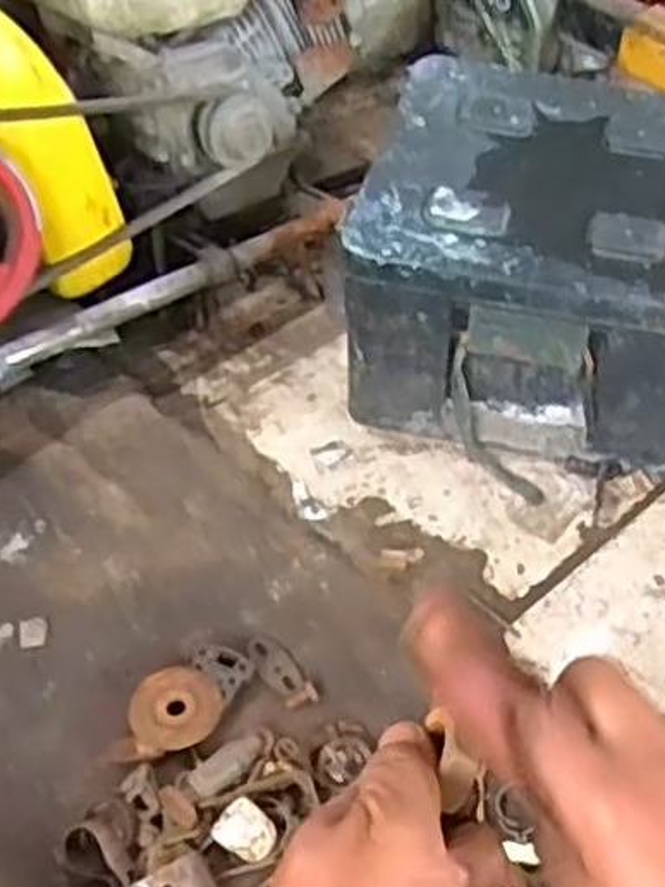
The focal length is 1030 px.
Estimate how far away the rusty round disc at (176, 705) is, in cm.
84.5
